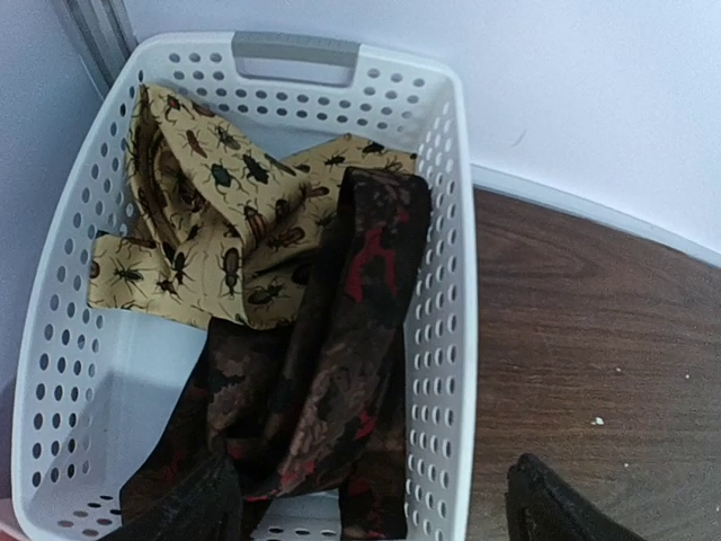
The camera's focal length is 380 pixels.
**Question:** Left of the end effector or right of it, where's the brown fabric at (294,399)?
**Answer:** Left.

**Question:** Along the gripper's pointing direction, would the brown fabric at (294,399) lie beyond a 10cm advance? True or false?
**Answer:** False.

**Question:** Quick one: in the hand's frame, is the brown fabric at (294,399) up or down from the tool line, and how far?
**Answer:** 2.9cm down.

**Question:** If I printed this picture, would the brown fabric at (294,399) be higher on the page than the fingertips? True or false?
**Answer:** True.

